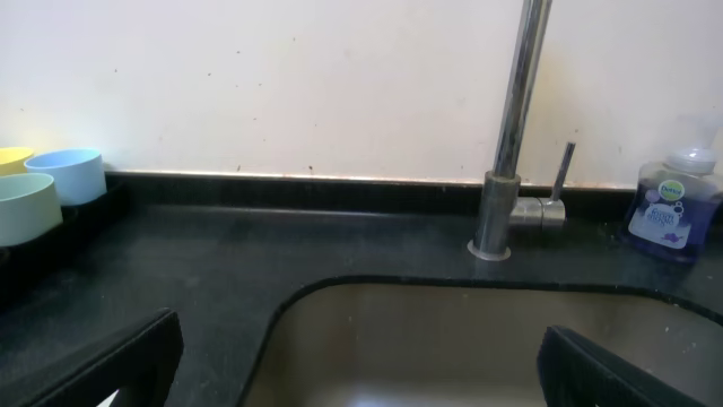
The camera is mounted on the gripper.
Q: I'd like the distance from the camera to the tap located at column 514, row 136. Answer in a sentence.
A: Its depth is about 36.6 centimeters.
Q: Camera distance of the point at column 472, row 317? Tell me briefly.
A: 40.0 centimeters or so.
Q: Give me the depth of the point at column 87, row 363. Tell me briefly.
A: Approximately 7.0 centimeters.
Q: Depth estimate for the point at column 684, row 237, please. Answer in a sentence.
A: The camera is 40.1 centimeters from the point at column 684, row 237.
